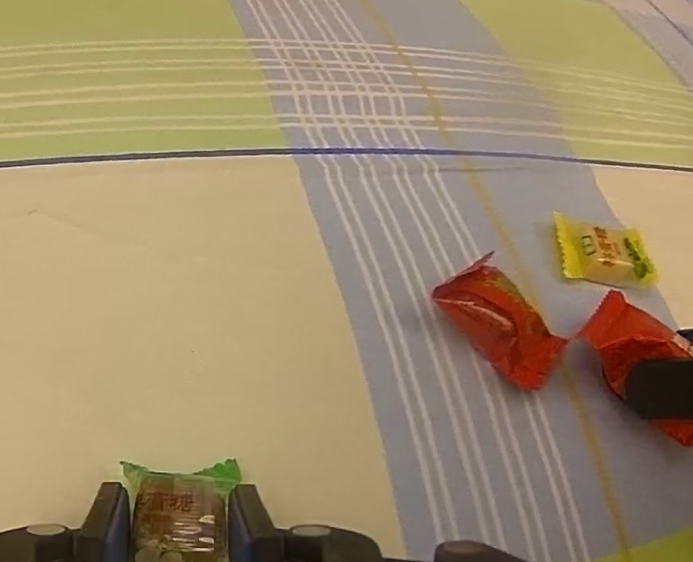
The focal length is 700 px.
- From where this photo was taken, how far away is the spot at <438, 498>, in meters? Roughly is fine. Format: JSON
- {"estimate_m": 0.20}
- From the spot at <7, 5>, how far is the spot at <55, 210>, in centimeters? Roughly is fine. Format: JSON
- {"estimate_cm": 15}
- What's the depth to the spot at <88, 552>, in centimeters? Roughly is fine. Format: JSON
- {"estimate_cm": 10}
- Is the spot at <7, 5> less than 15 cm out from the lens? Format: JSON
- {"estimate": false}
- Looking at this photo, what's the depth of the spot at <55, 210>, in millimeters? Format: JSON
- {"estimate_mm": 229}
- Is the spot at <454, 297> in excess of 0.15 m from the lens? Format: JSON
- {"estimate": true}
